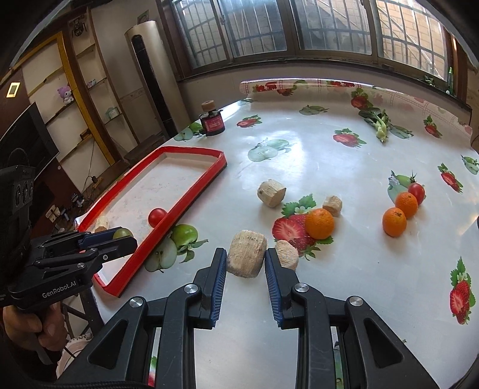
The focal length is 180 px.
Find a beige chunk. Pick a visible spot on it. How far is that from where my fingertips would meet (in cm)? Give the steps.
Where the fingertips would meet: at (245, 256), depth ≈ 12.9 cm
Beige chunk: at (248, 246), depth ≈ 11.8 cm
Forward = object depth - fingertip depth = 11.8 - 12.9 = -1.1 cm
Right of the fingertips ≈ 0.2 cm
Down from the fingertips ≈ -1.0 cm
Distance = √(forward² + right² + down²) = √((-1.1)² + 0.2² + (-1.0)²) = 1.5 cm
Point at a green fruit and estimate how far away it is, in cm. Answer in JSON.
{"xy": [183, 234], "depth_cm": 24.9}
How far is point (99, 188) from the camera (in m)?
1.425
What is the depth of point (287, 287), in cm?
8.3
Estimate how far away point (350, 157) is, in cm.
28.7
